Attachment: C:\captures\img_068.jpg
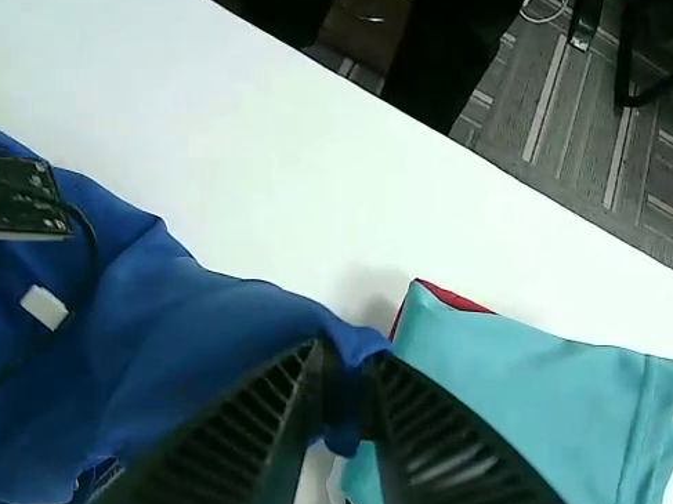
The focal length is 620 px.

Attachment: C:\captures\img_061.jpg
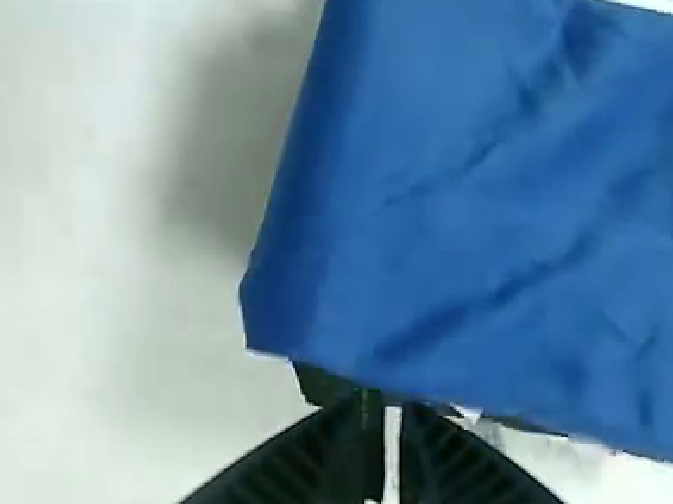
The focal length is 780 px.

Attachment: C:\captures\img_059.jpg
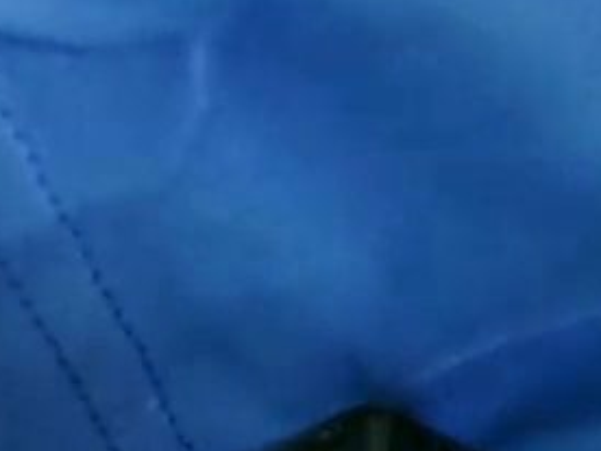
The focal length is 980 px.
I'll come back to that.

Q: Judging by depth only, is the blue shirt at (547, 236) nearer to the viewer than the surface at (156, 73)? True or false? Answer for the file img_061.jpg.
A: true
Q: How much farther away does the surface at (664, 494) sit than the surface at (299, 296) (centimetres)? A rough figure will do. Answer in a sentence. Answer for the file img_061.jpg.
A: Taking the surface at (299, 296) as the reference, the surface at (664, 494) is farther away by 8cm.
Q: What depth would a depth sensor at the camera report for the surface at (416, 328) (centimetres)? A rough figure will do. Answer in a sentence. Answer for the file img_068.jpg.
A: The surface at (416, 328) lies at roughly 33cm from the camera.
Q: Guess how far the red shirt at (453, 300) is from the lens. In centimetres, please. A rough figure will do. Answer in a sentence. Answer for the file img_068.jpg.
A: The distance between the lens and the red shirt at (453, 300) is 36cm.
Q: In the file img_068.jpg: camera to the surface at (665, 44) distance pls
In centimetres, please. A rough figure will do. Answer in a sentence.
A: Looking through the camera, the surface at (665, 44) is about 165cm away.
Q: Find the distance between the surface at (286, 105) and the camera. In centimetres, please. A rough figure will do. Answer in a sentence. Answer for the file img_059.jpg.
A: Along the camera's viewing axis, the surface at (286, 105) is 11cm out.
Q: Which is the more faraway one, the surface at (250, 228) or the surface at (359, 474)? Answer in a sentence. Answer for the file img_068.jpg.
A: Of the surface at (250, 228) and the surface at (359, 474), the one sitting further away is the surface at (250, 228).
